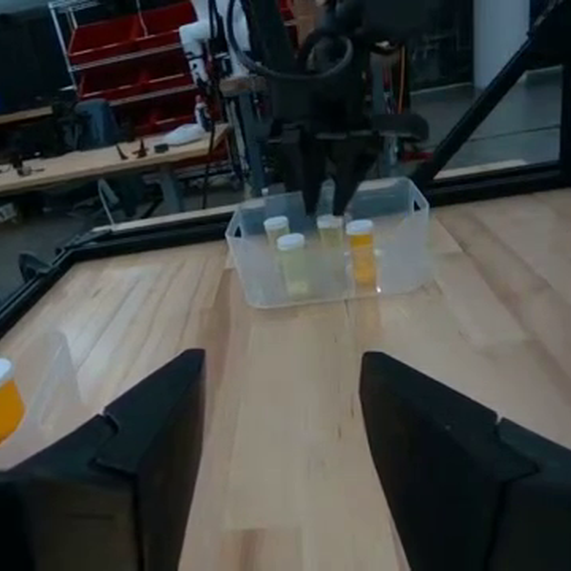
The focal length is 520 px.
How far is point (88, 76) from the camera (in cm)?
331.4
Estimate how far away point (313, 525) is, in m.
0.283
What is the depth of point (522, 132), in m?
2.989
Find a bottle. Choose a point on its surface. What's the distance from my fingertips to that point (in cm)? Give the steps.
Where the fingertips would meet: at (294, 379), depth ≈ 11.0 cm
Bottle: at (291, 243), depth ≈ 49.0 cm
Ahead = object depth − fingertip depth = 49.0 − 11.0 = 38.0 cm
Right of the fingertips ≈ 3.2 cm
Down from the fingertips ≈ -6.3 cm
Straight-line distance = √(ahead² + right² + down²) = √(38.0² + 3.2² + (-6.3)²) = 38.7 cm
